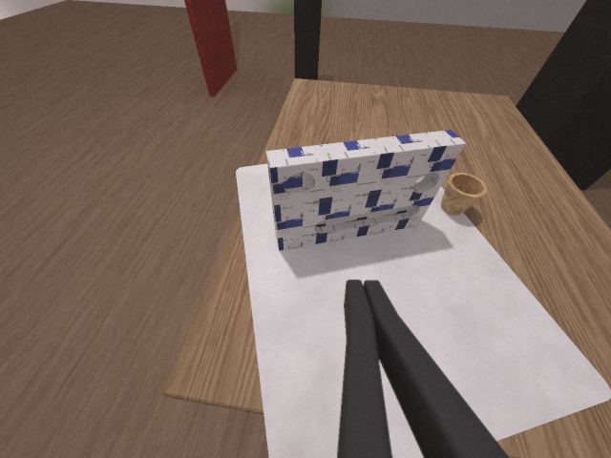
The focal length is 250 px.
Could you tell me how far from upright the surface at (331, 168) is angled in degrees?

0

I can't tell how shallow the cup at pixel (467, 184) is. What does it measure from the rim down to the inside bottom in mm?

46

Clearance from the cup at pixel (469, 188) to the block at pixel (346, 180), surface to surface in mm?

44

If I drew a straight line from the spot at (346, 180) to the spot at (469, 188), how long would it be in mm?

229

